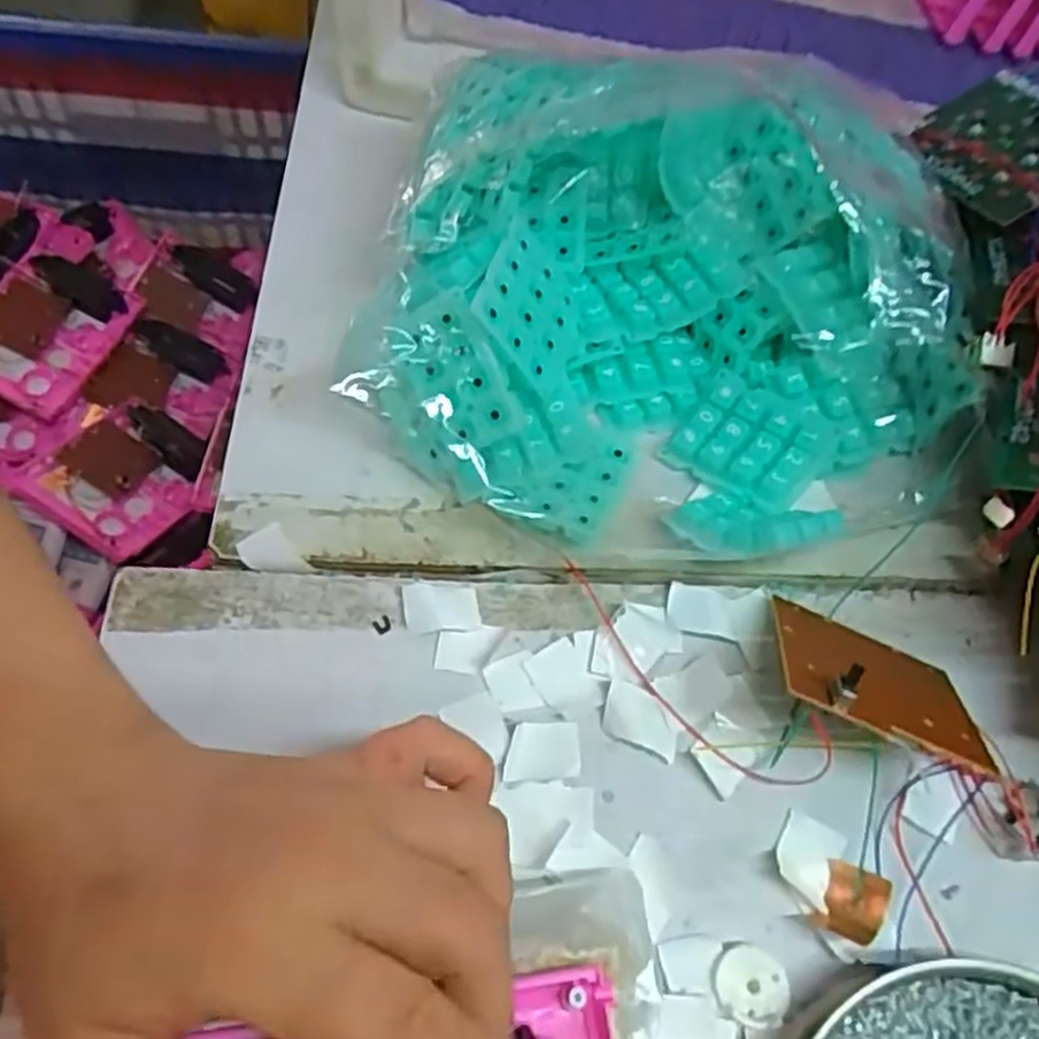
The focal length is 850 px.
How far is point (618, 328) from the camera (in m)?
0.30
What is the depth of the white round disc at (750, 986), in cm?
26.5
